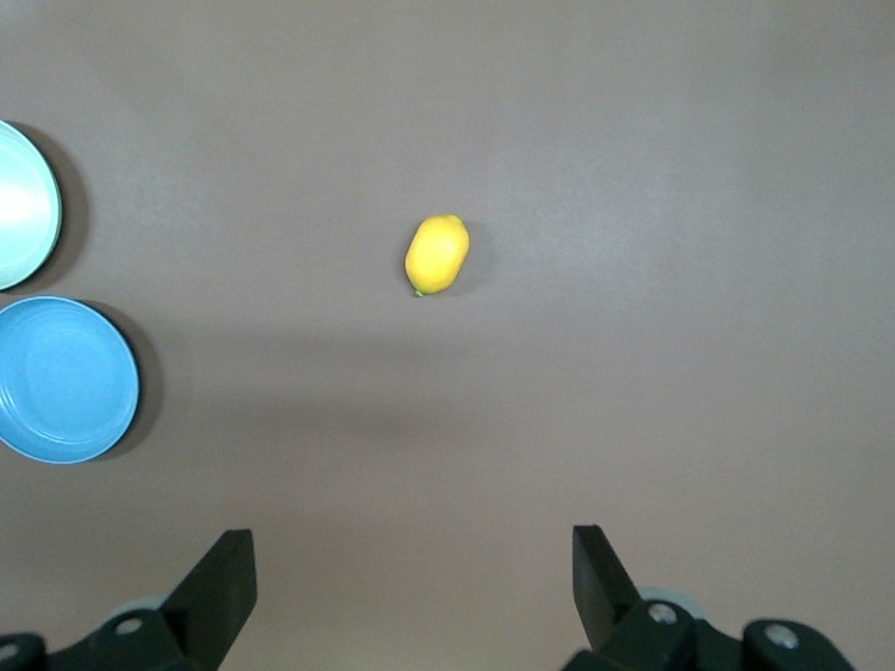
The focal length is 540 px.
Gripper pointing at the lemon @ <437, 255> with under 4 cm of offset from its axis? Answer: No
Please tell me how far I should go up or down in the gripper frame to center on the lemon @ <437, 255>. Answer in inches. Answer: It's 3.8 in up in the gripper's frame.
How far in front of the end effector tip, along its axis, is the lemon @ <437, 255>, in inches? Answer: 15.4 in ahead.
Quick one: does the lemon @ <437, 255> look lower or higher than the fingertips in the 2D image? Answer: The lemon @ <437, 255> is higher in the 2D image.
